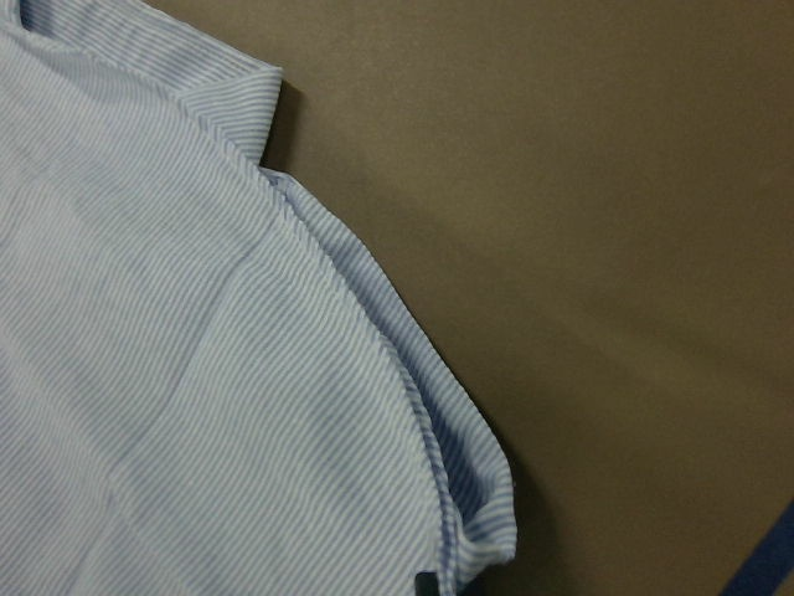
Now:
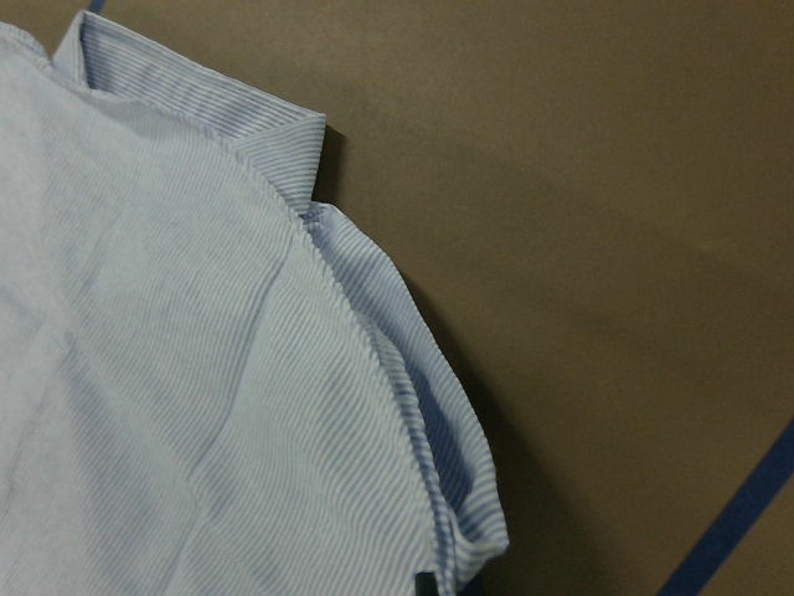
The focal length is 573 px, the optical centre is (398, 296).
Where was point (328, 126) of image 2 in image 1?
[284, 82]
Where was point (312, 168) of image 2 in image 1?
[261, 126]
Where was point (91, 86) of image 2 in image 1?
[26, 24]
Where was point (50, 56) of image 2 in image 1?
out of view
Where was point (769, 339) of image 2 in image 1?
out of view
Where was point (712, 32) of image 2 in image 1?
out of view
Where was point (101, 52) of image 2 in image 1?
out of view
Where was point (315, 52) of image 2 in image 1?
out of view
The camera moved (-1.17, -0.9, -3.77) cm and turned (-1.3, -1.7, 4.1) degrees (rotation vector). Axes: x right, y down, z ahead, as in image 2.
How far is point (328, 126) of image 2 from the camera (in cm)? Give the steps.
In image 1: (284, 82)
Lens distortion: small
With the camera's turn undone = (284, 82) rotated by (1.3, 1.7, -4.1) degrees = (285, 77)
Shift in y = 77 − 126 = -49 px
Pixels from centre = 77 − 296 = -219 px
Depth = (focal length × move down − pixels from centre × move ahead) / shift = (573 × (-0.9) − (-219) × (-3.77)) / (-49) = (-515.7 − 825.63) / (-49) = -1341.33 / (-49) = 27.4 cm
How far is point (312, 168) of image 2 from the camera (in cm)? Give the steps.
In image 1: (261, 126)
Lens distortion: small
With the camera's turn undone = (261, 126) rotated by (1.3, 1.7, -4.1) degrees = (266, 123)
Shift in x = 266 − 312 = -46 px
Pixels from centre = 266 − 398 = -132 px
Depth = (focal length × move right − pixels from centre × move ahead) / shift = (573 × (-1.17) − (-132) × (-3.77)) / (-46) = (-670.41 − 497.64) / (-46) = -1168.05 / (-46) = 25.4 cm
